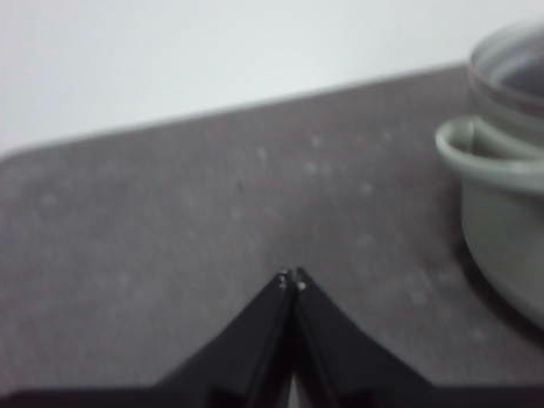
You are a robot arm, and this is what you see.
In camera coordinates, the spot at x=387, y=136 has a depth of 57.7 centimeters.
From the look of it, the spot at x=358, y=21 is 75.0 centimeters from the camera.
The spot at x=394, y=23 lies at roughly 75.6 centimeters from the camera.
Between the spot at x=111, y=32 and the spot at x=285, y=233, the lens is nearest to the spot at x=285, y=233.
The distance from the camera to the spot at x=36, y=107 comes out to 76.3 centimeters.
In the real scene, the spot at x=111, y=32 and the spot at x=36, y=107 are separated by 15.5 centimeters, point to point.
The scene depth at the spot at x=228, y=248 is 43.7 centimeters.
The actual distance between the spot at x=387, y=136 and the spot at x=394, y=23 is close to 26.6 centimeters.
